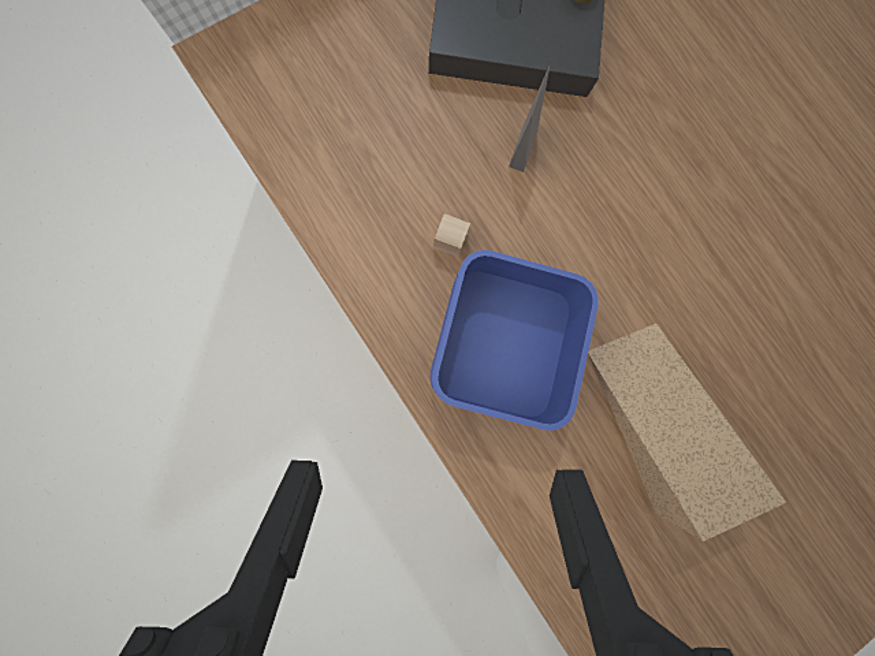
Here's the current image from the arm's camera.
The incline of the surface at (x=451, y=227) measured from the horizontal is 0 deg.
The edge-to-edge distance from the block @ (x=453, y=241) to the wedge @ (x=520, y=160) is 8.0 cm.
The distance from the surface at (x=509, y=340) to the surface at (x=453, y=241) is 10.5 cm.
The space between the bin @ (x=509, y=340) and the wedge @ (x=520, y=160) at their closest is 10.4 cm.
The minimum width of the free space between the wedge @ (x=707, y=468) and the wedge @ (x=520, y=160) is 18.4 cm.
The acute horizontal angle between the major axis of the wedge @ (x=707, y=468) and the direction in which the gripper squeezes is 67 deg.
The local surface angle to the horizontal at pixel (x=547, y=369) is 1 deg.
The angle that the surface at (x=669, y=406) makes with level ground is 21 deg.
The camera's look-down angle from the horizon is 83 deg.
